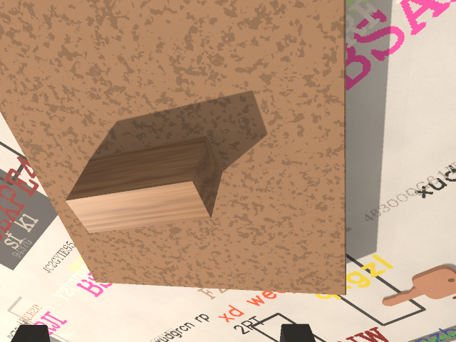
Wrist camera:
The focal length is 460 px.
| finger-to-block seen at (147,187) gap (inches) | 3 |
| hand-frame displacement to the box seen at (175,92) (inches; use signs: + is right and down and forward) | (0, -2, 3) |
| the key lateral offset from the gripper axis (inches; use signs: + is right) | 6 |
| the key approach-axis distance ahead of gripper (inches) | 5 |
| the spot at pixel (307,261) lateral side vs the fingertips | right |
